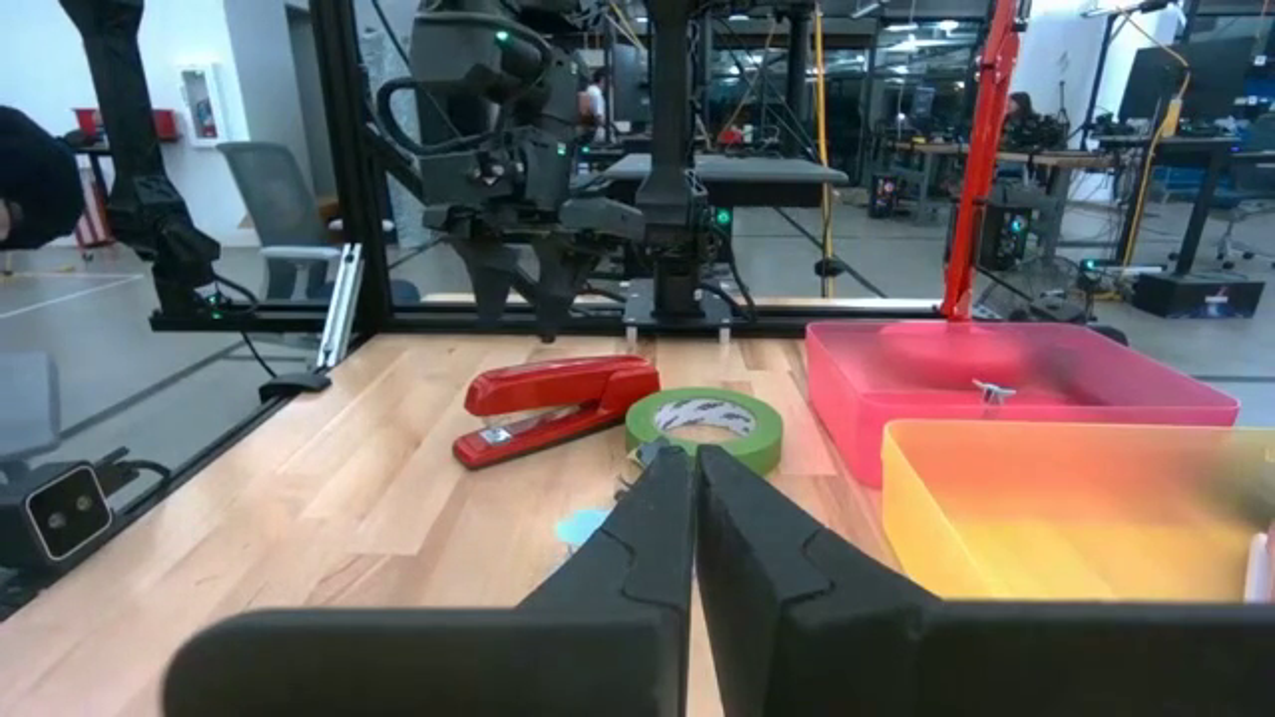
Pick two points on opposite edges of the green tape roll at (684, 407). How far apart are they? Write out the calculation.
Real size ≈ 11.8 cm
Opposite edges: (629, 410), (780, 438)
Apparent size = sqrt((780 - 629)^2 + (438 - 410)^2) = 154 px
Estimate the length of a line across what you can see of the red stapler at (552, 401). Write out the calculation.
Real size ≈ 6.3 cm
Opposite edges: (541, 364), (564, 440)
Apparent size = sqrt((564 - 541)^2 + (440 - 364)^2) = 79 px
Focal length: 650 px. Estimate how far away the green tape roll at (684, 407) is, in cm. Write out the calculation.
Depth = focal length * real size / apparent size = 650 * 11.8 / 154 = 49.8 cm
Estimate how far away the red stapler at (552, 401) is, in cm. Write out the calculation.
Depth = focal length * real size / apparent size = 650 * 6.3 / 79 = 51.8 cm
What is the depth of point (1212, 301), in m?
3.611
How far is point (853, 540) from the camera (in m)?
0.394
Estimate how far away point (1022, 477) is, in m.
0.404
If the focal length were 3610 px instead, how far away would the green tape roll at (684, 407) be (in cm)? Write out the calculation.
Depth = focal length * real size / apparent size = 3610 * 11.8 / 154 = 276.6 cm
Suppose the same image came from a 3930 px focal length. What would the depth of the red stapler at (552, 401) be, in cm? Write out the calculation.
Depth = focal length * real size / apparent size = 3930 * 6.3 / 79 = 313.4 cm
